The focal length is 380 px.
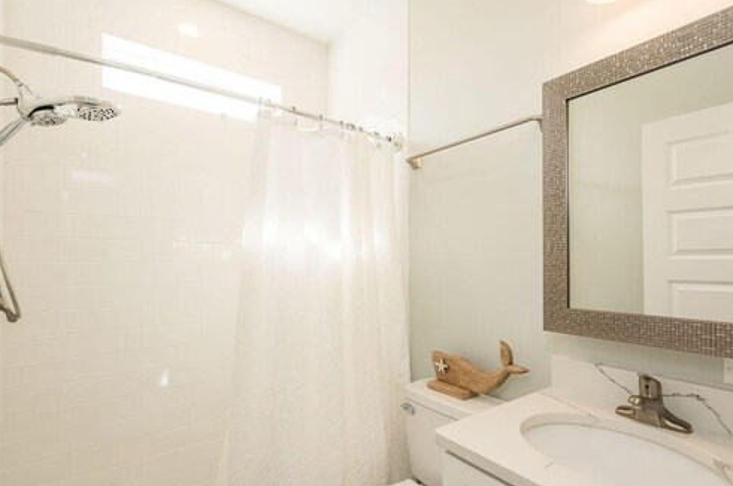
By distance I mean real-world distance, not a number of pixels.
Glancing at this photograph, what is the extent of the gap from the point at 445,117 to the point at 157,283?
164cm

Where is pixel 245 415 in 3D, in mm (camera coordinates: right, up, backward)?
(-422, -616, -1373)

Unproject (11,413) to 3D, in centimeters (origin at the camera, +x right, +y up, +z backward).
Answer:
(-148, -72, -171)

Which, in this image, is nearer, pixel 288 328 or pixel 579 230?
pixel 579 230

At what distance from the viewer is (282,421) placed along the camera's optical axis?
4.62 feet

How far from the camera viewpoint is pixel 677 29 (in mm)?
971

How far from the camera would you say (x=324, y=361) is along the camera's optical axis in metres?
1.50

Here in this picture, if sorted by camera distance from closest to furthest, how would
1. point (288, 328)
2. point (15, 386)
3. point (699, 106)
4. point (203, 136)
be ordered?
point (699, 106)
point (288, 328)
point (15, 386)
point (203, 136)

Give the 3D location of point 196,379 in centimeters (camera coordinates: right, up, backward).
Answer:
(-90, -74, -210)

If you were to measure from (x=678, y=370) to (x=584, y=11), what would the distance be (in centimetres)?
114

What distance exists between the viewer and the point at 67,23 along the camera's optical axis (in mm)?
1899

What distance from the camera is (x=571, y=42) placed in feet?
4.09

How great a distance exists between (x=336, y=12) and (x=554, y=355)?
216 centimetres

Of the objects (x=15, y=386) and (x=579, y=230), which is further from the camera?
(x=15, y=386)

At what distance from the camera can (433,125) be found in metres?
1.79

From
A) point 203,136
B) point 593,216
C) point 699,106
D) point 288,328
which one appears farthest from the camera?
point 203,136

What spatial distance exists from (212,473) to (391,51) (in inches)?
97.7

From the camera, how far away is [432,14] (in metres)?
1.80

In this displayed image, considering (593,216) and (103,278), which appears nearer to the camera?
(593,216)

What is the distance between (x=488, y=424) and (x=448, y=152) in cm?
115

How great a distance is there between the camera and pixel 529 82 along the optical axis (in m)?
1.38

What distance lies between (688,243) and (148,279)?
221 cm

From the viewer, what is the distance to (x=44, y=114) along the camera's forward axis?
120cm
